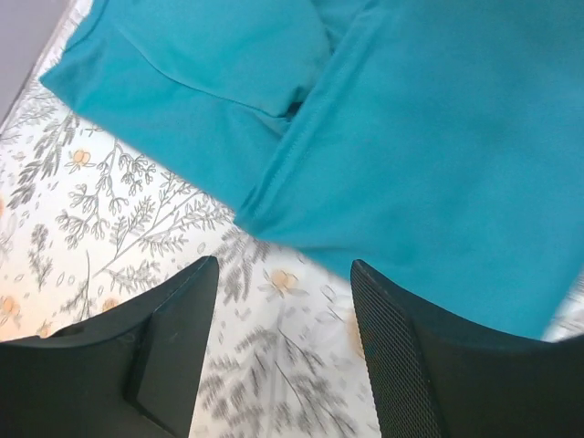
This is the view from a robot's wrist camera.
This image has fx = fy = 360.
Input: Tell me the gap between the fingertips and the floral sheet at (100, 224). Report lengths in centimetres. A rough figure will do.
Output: About 20 cm
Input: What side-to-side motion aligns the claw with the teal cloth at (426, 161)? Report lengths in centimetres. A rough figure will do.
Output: Right 9 cm
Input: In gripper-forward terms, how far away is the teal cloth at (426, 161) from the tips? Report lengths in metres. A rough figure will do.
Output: About 0.08 m
